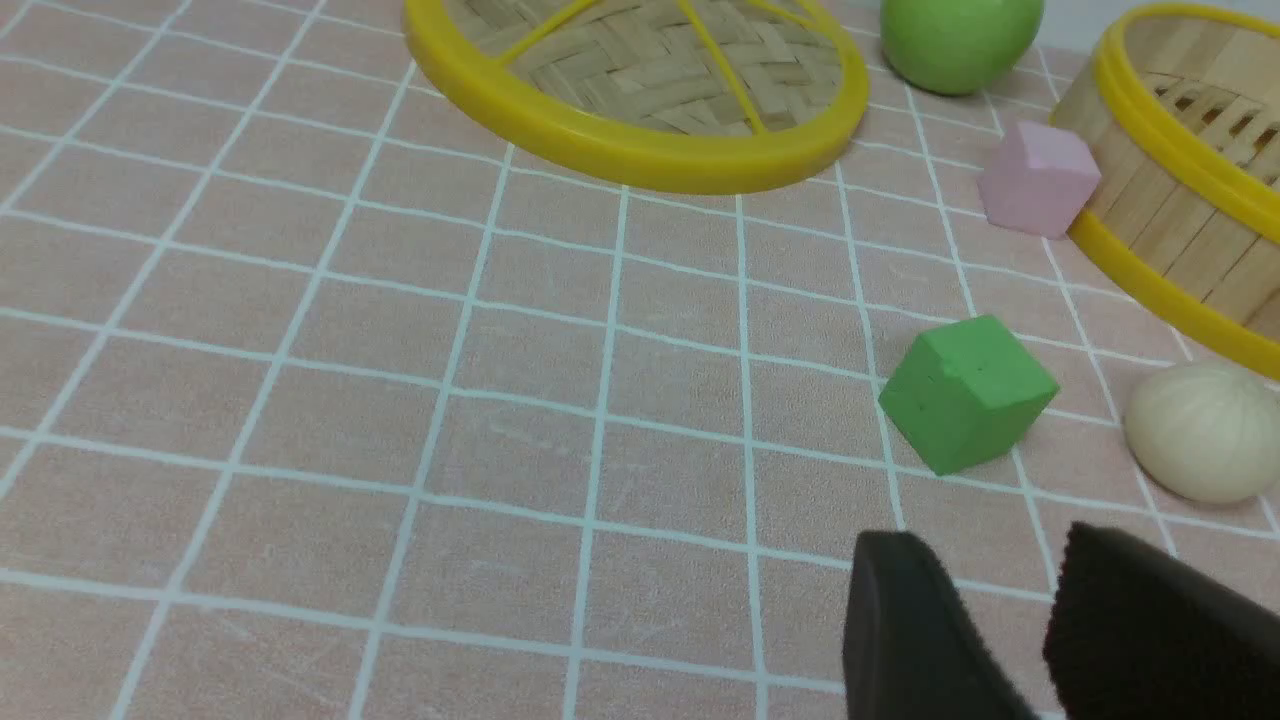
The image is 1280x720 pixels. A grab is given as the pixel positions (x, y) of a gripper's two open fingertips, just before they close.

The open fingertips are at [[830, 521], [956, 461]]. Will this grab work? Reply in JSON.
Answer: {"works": false, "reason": "finger_hits_object"}

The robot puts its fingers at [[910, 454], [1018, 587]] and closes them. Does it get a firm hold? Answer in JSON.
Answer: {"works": false, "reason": "slips"}

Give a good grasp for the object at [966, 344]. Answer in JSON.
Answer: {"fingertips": [[864, 330], [1059, 504]]}

